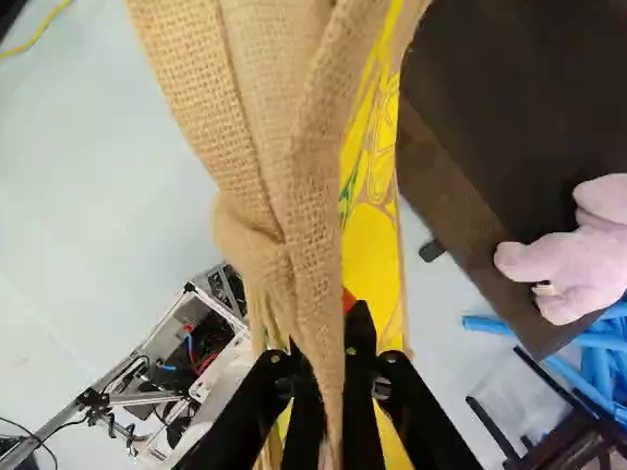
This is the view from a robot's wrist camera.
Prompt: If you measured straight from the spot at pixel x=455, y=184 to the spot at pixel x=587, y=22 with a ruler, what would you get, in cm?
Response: 36.5 centimeters

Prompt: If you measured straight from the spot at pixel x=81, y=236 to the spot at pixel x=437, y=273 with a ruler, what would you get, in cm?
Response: 165.1 centimeters

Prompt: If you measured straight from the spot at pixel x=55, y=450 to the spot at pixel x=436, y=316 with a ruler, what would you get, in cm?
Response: 224.6 centimeters

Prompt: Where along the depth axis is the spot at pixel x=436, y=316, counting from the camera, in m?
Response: 1.186 meters

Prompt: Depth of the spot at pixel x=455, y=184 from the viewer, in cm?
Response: 49.8 centimeters

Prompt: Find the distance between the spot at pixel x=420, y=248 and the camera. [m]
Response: 1.146 meters

